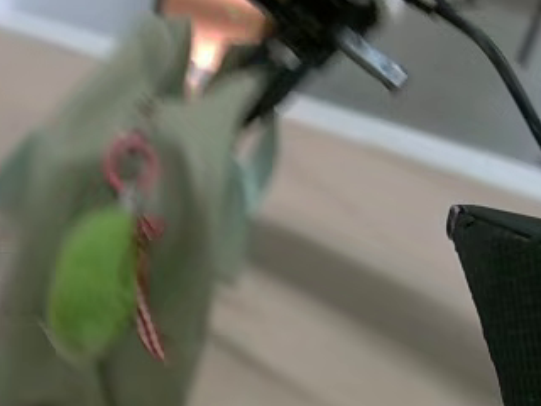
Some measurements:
Input: What distance separates the green plush keychain at (90,283) from the camera? Answer in a sentence.
Output: The distance between the camera and the green plush keychain at (90,283) comes out to 22.9 cm.
Input: From where this photo was taken, how far away is the spot at pixel (477,176)? Answer in a sentence.
Output: The camera sees the spot at pixel (477,176) at a depth of 72.1 cm.
Input: How far is it from the green plush keychain at (90,283) over to the spot at pixel (22,364)? Answer in a sentence.
Output: The segment joining the green plush keychain at (90,283) and the spot at pixel (22,364) has a length of 7.6 cm.
Input: Given the spot at pixel (203,296) and the spot at pixel (464,242), return the one closer to the camera. Answer in a sentence.
Output: Of the spot at pixel (203,296) and the spot at pixel (464,242), the camera is closer to the spot at pixel (464,242).
Input: What's the depth of the spot at pixel (330,362) in this frame? Answer in a sentence.
Output: The distance between the camera and the spot at pixel (330,362) comes out to 39.6 cm.
Input: please estimate depth for the spot at pixel (22,364)
Answer in a sentence.
Output: From where the picture was taken, the spot at pixel (22,364) is about 27.6 cm away.
